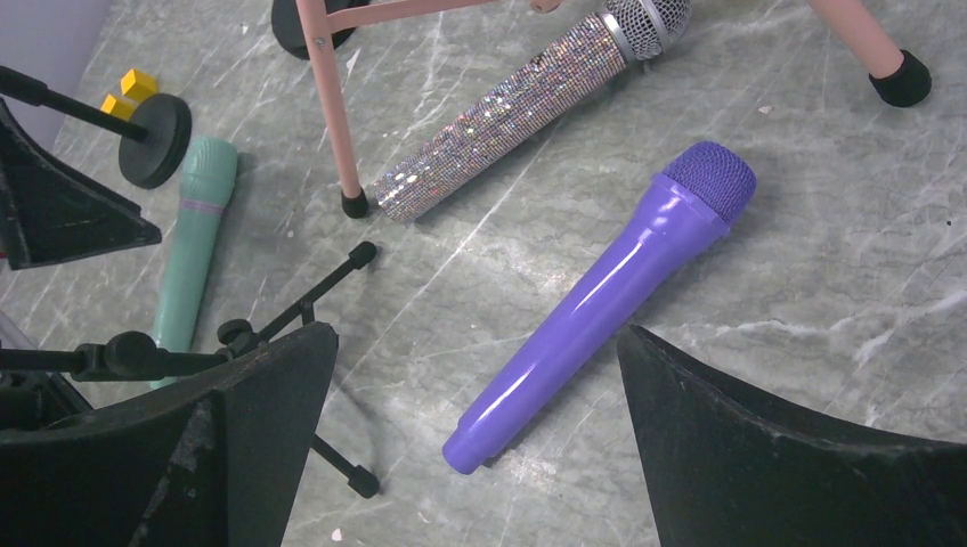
Question: Fingertips: closer than 70mm to the purple mic located at (604, 308)? Yes or no? Write "can't see it" for anything that's not in the picture.
Answer: No

Question: Point to the glitter mic, then give the depth in mm. Write "can't see it" for anything that's not in the picture.
Answer: (514, 114), 310mm

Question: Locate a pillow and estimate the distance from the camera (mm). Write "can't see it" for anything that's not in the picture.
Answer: can't see it

